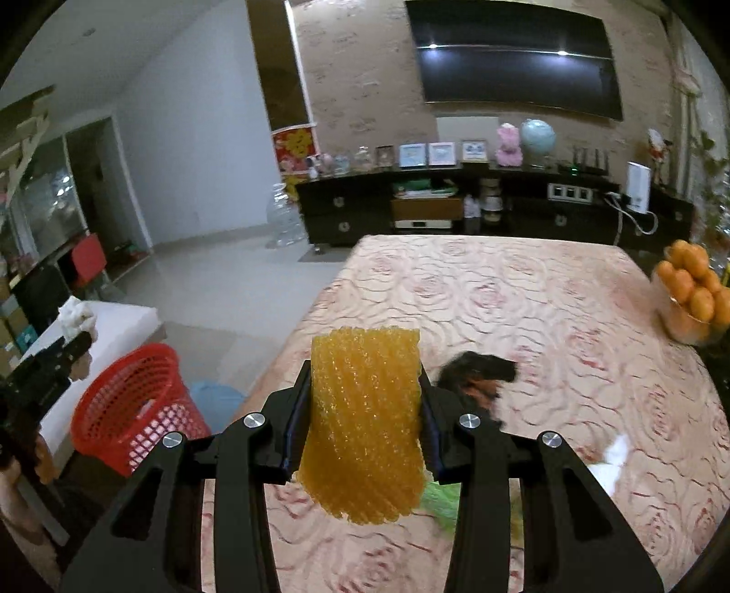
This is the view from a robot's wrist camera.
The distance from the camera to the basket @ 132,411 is 317 mm.
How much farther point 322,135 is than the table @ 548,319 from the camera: 1299 mm.
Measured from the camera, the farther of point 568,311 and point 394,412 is point 568,311.
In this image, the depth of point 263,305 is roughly 1300 mm.
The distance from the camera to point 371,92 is 1378 mm.
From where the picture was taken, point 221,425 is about 399 mm away.
